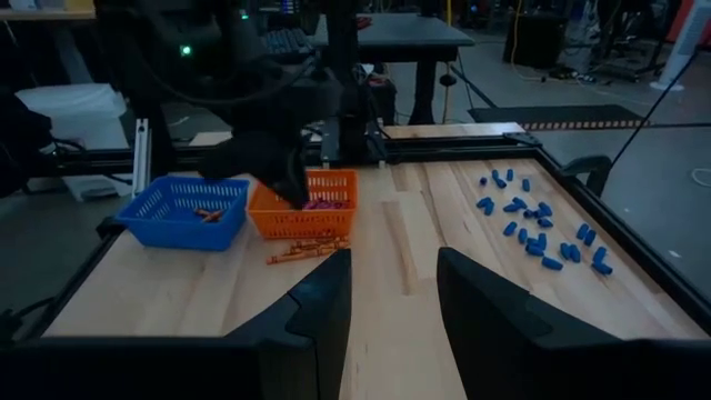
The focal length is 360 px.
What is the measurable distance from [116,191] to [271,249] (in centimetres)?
209.7

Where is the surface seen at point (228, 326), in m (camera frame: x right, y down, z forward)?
(-0.143, 0.138, 0.398)

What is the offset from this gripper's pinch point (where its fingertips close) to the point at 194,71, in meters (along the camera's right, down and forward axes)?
(-0.136, -0.118, 0.167)

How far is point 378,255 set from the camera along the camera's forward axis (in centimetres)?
49.3

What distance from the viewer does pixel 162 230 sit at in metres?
0.481

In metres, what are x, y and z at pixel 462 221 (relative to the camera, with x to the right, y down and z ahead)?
(0.160, 0.031, 0.554)

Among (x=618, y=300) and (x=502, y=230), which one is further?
(x=502, y=230)

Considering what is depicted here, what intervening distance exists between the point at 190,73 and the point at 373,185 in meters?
0.405

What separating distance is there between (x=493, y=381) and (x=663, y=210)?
2480 millimetres

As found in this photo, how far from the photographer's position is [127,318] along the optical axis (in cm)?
40.7

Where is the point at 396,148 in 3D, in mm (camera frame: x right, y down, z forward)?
(77, -107, 732)

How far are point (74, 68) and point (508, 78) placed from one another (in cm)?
387.6

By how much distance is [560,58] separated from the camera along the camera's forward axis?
4347 millimetres

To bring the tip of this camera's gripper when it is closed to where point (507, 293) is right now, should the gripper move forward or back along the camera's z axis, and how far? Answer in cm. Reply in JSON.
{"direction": "back", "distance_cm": 3.5}

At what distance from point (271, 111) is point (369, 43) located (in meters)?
0.779

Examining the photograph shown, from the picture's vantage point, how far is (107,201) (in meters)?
2.106

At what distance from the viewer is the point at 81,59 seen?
2.060 metres

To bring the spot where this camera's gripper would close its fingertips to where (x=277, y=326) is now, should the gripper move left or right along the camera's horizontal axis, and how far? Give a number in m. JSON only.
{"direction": "left", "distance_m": 0.024}

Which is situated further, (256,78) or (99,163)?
(99,163)

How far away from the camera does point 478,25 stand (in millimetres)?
5767

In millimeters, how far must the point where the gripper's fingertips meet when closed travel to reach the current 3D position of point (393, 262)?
378

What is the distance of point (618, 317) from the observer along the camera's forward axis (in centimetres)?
40.4

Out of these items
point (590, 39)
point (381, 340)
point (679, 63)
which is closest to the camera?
point (381, 340)

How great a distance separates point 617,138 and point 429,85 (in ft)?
5.063

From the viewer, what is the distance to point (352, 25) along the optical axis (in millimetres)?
554

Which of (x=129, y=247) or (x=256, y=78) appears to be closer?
(x=256, y=78)

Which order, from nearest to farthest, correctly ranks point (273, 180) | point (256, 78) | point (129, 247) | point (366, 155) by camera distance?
point (256, 78), point (273, 180), point (129, 247), point (366, 155)
